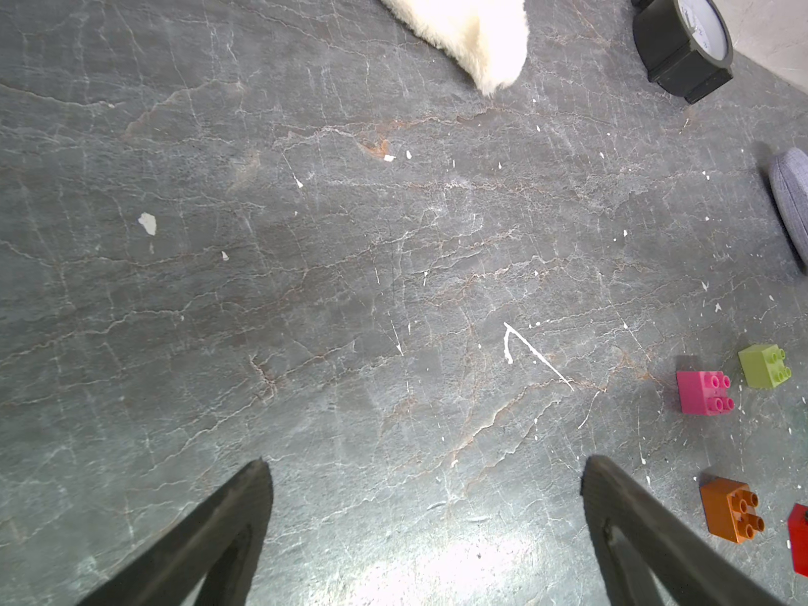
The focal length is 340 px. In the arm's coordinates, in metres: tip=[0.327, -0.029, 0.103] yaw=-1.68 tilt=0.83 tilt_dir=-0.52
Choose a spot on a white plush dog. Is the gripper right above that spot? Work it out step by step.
White plush dog: pixel (477, 30)
Spot straight below the gripper: (360, 442)
Offset right in the image ≈ 0.055 m
Offset up in the image ≈ 0.231 m
Image right, in the arm's axes = (cos(yaw), sin(yaw)) = (cos(-1.68), sin(-1.68)) = (-0.109, -0.994)
Image up, in the arm's axes = (-sin(yaw), cos(yaw)) = (0.994, -0.109)
Move = offset right × image right + offset up × image up = 0.055 × (-0.109, -0.994) + 0.231 × (0.994, -0.109) = (0.224, -0.080) m
New position = tip + move = (0.327, -0.029) + (0.224, -0.080) = (0.551, -0.109) m
Distance to move = √(0.224² + (-0.080)²) = 0.238 m
Lined up (within 0.02 m)? 0.238 ≥ 0.02, so no
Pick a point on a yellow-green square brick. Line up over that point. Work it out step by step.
Yellow-green square brick: pixel (760, 358)
Spot straight below the gripper: (360, 442)
Offset right in the image ≈ 0.370 m
Offset up in the image ≈ 0.048 m
Image right, in the arm's axes = (cos(yaw), sin(yaw)) = (cos(-1.68), sin(-1.68)) = (-0.109, -0.994)
Image up, in the arm's axes = (-sin(yaw), cos(yaw)) = (0.994, -0.109)
Move = offset right × image right + offset up × image up = 0.370 × (-0.109, -0.994) + 0.048 × (0.994, -0.109) = (0.007, -0.373) m
New position = tip + move = (0.327, -0.029) + (0.007, -0.373) = (0.334, -0.402) m
Distance to move = √(0.007² + (-0.373)²) = 0.373 m
Already lined up (within 0.02 m)? 0.373 ≥ 0.02, so no
